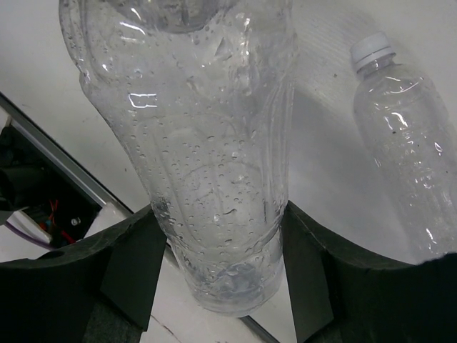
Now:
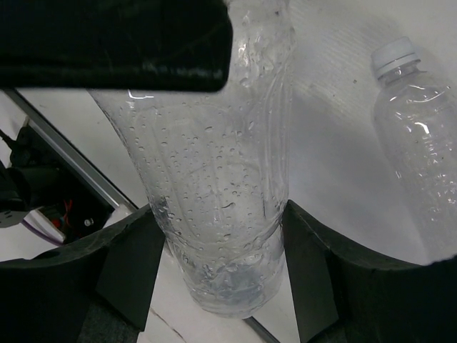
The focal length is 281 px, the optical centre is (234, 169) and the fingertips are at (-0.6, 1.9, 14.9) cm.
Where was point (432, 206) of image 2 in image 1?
[410, 192]
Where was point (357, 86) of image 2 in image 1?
[337, 80]
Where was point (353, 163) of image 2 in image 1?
[336, 154]
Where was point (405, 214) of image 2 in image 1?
[385, 202]
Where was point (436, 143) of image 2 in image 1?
[412, 131]
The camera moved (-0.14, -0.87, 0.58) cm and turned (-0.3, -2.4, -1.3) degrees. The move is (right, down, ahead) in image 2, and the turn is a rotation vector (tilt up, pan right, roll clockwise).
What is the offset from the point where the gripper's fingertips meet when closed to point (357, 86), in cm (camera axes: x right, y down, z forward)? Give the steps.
Match in image 1: (337, 80)
Lens distortion: small
With the camera's turn undone = (337, 80) rotated by (0.3, 2.4, 1.3) degrees = (353, 79)
Disparity in y = 79 - 86 = -7 px, too small to triangulate
Depth: about 26.8 cm
Right of the camera = (x - centre x) * depth / focal length = (357 - 234) * 26.8 / 281 = 11.7 cm
Down from the camera = (y - centre y) * depth / focal length = (86 - 169) * 26.8 / 281 = -7.9 cm
From the fingertips = (right, down, depth) - fingertips = (11.7, -7.9, 26.8) - (-0.6, 1.9, 14.9) = (12.3, -9.8, 11.9) cm
Would the fingertips close on that exact spot? no
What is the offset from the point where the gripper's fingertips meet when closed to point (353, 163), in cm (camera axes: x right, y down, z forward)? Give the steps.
Match in image 1: (336, 154)
Lens distortion: small
With the camera's turn undone = (336, 154) rotated by (0.3, 2.4, 1.3) degrees = (350, 155)
Disparity in y = 155 - 163 = -8 px, too small to triangulate
Depth: about 27.8 cm
Right of the camera = (x - centre x) * depth / focal length = (353 - 234) * 27.8 / 281 = 11.8 cm
Down from the camera = (y - centre y) * depth / focal length = (163 - 169) * 27.8 / 281 = -0.6 cm
From the fingertips = (right, down, depth) - fingertips = (11.8, -0.6, 27.8) - (-0.6, 1.9, 14.9) = (12.4, -2.5, 12.9) cm
Would the fingertips close on that exact spot? no
